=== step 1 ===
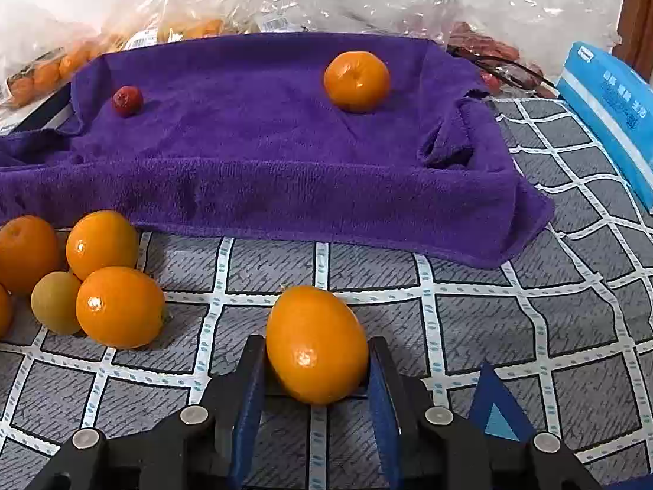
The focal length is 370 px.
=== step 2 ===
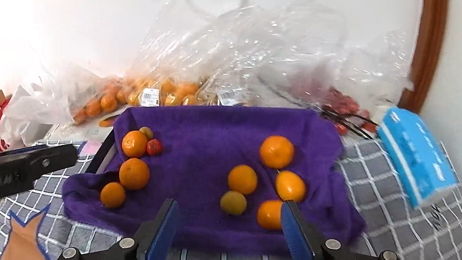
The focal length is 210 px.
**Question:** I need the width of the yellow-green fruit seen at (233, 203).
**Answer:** 0.029 metres

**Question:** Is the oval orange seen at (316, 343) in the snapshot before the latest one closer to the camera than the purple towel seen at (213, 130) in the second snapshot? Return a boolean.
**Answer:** true

